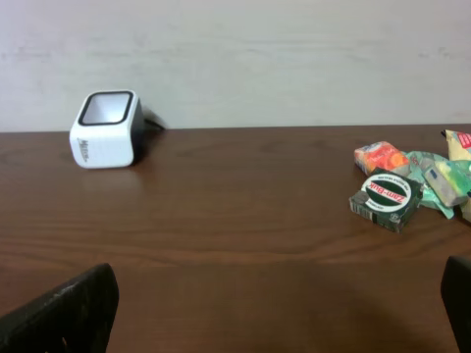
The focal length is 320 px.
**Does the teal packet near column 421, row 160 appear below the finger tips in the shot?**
No

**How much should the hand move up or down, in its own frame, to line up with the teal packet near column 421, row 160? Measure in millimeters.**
91 millimetres down

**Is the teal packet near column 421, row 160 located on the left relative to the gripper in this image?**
No

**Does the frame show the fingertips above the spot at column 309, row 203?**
No

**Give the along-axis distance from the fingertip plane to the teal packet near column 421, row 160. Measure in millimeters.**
333 millimetres

